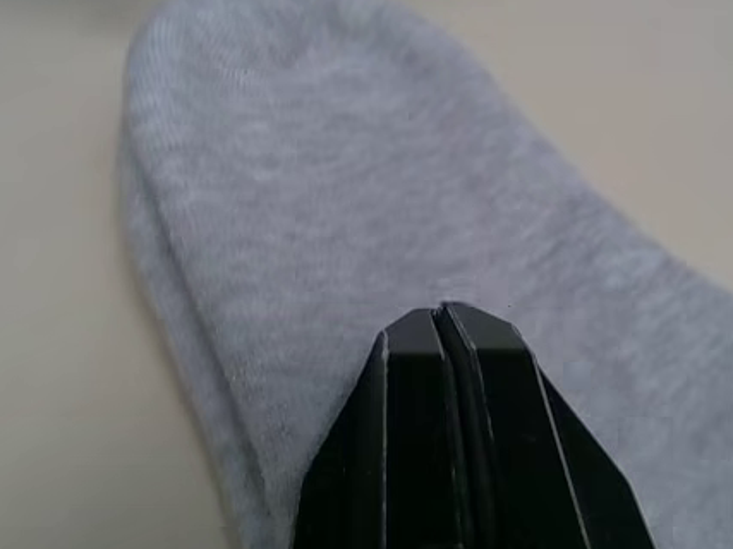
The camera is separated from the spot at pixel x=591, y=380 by 0.10m.
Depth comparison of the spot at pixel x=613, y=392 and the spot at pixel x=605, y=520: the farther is the spot at pixel x=613, y=392.
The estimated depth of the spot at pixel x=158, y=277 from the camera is 0.11m.
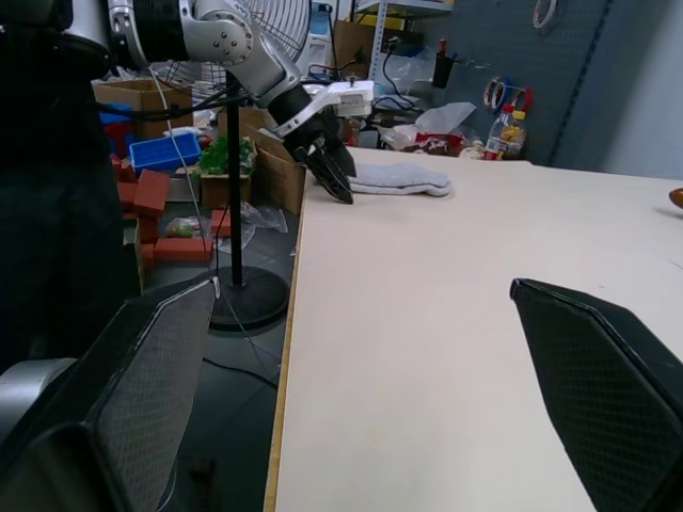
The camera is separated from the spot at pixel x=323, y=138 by 0.45m.
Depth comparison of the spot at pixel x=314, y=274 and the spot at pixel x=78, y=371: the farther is the spot at pixel x=314, y=274.
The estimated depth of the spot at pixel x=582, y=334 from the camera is 0.08m.
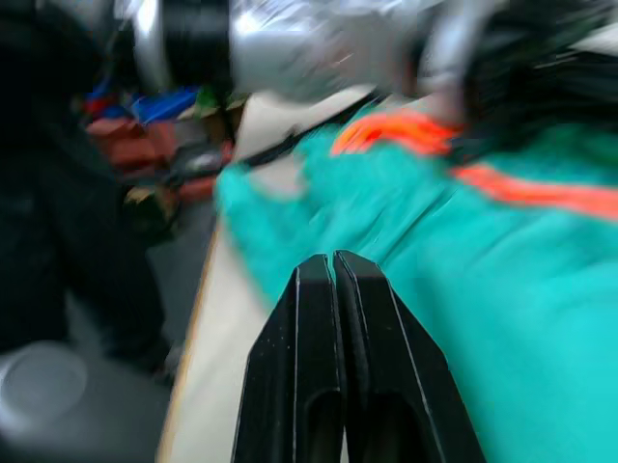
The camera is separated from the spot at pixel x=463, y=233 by 0.14m.
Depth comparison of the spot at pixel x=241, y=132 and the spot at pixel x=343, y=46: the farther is the spot at pixel x=241, y=132.
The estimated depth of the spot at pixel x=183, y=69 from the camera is 0.22m.
